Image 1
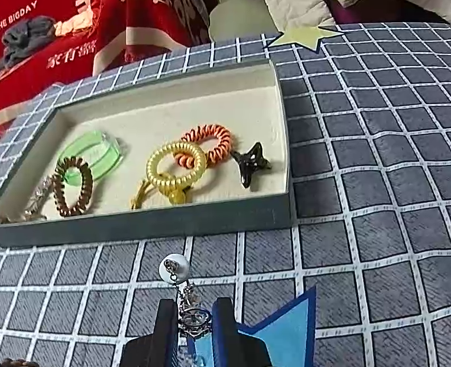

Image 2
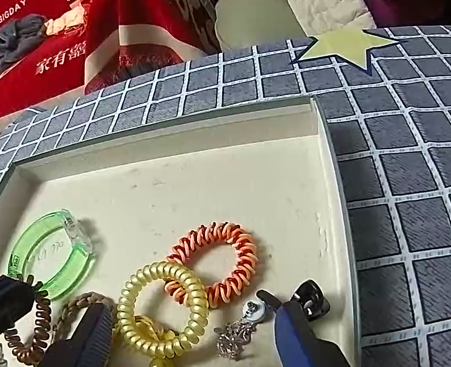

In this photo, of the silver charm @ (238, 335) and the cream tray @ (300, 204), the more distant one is the cream tray.
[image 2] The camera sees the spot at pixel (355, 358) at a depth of 0.123 meters.
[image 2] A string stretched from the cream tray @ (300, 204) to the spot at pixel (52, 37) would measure 1.316 meters.
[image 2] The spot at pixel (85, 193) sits 0.288 meters from the camera.
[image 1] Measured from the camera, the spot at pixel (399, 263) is 0.206 meters away.
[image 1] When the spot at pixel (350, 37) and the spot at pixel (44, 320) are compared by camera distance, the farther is the spot at pixel (350, 37).
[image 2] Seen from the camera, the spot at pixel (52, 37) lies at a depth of 1.159 meters.
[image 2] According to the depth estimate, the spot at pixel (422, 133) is 0.235 meters from the camera.
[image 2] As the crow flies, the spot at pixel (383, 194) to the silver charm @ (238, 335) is 0.126 meters.
